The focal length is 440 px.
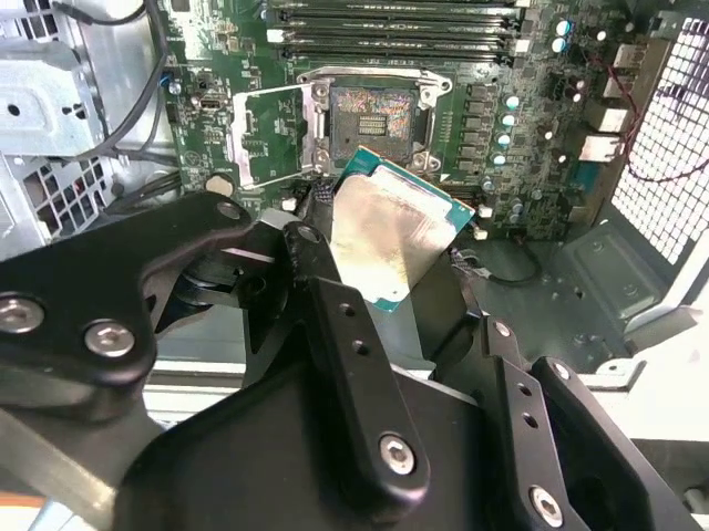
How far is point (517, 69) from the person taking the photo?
283 mm

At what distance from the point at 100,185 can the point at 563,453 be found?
0.352m

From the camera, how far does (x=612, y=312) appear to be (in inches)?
9.87

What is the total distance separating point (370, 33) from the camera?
0.272 meters

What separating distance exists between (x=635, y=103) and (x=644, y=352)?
154 millimetres

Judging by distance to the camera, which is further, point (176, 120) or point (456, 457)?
point (176, 120)

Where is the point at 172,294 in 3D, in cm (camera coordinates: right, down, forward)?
(-4.1, 0.7, 10.0)

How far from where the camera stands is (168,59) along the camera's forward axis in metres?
0.285

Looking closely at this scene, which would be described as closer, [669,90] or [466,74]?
[669,90]

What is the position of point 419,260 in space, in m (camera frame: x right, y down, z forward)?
(0.023, -0.001, 0.150)

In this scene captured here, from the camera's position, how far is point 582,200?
0.322 meters

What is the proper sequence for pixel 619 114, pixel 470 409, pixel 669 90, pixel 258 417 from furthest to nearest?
pixel 619 114 > pixel 669 90 > pixel 470 409 > pixel 258 417

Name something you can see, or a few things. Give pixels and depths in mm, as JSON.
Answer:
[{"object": "cpu cover", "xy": [314, 134], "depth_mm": 303}]

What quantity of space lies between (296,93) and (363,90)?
0.046 metres

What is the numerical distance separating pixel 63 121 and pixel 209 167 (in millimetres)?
110

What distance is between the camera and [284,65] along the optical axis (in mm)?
285

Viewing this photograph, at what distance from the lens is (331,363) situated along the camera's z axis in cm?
7.3

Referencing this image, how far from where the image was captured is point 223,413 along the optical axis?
6.4 centimetres
